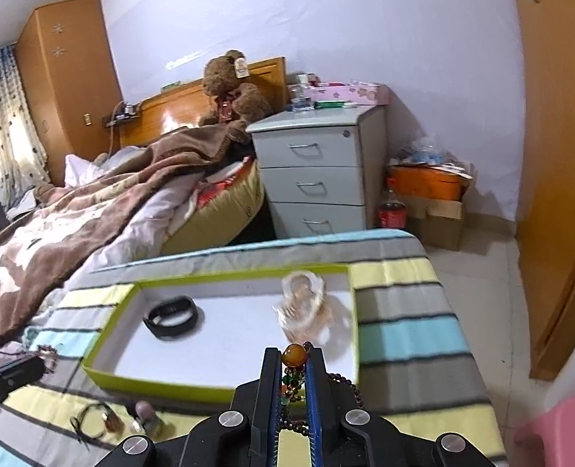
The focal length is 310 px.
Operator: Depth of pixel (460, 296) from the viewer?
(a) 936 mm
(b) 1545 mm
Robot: a
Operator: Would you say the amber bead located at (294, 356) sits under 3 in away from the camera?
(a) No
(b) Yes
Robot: a
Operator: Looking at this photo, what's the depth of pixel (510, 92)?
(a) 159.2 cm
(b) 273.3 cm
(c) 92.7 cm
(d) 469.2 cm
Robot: c
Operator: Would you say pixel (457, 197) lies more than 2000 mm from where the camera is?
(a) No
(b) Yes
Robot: a
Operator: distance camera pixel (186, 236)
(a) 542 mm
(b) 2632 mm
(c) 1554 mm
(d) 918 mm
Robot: d
